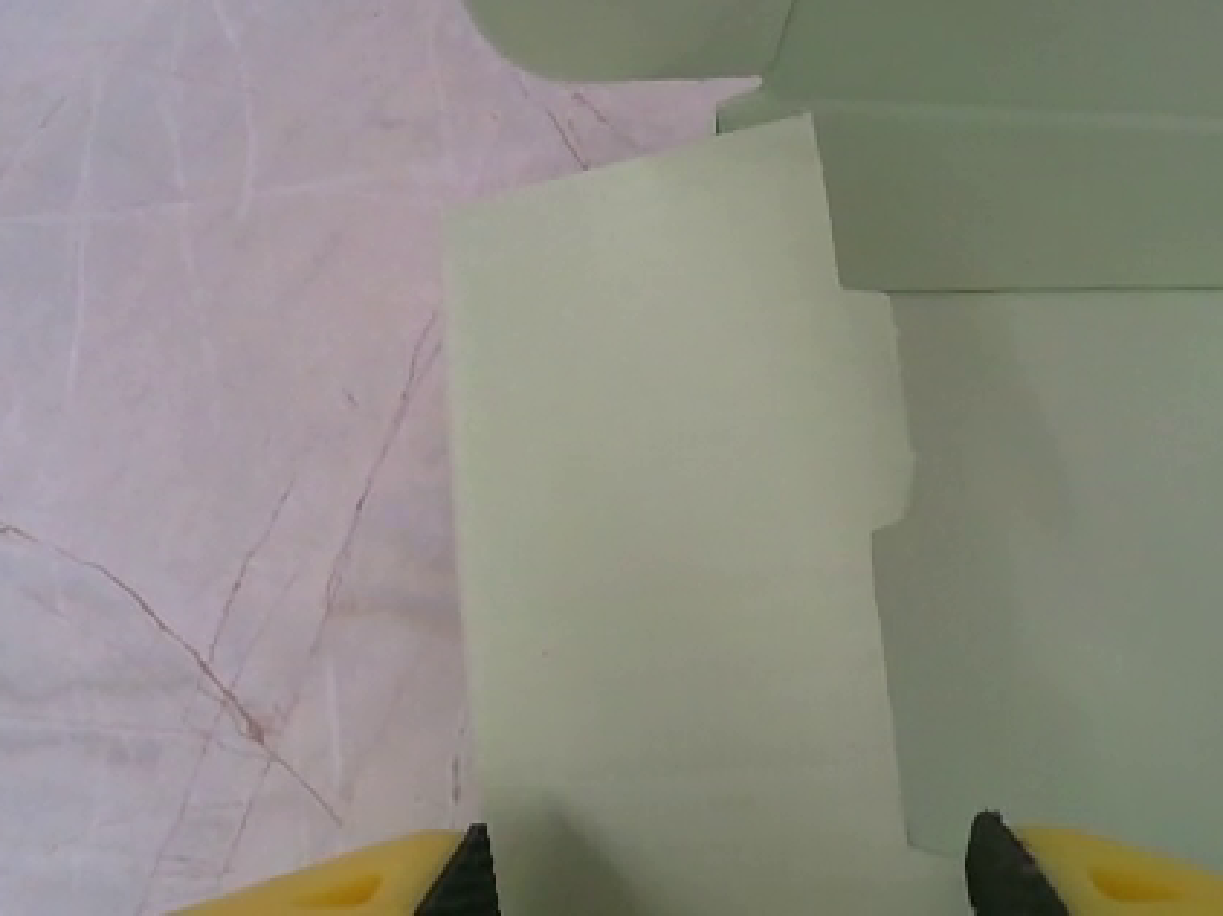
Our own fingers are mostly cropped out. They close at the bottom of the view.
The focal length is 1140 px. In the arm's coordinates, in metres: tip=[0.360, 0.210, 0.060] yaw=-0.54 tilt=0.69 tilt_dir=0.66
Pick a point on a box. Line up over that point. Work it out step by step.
Box: at (679, 636)
Going straight down, the gripper lands at: (738, 891)
Offset right in the image: about -0.004 m
Offset up in the image: about 0.021 m
Image right, in the arm's axes = (cos(yaw), sin(yaw)) = (cos(-0.54), sin(-0.54)) = (0.858, -0.514)
Image up, in the arm's axes = (-sin(yaw), cos(yaw)) = (0.514, 0.858)
Move = offset right * image right + offset up * image up = -0.004 * (0.858, -0.514) + 0.021 * (0.514, 0.858) = (0.007, 0.020) m
New position = tip + move = (0.360, 0.210) + (0.007, 0.020) = (0.367, 0.230) m
Length of the move = sqrt(0.007^2 + 0.020^2) = 0.021 m
Lined up to begin with (within 0.02 m)? 0.021 >= 0.02, so no
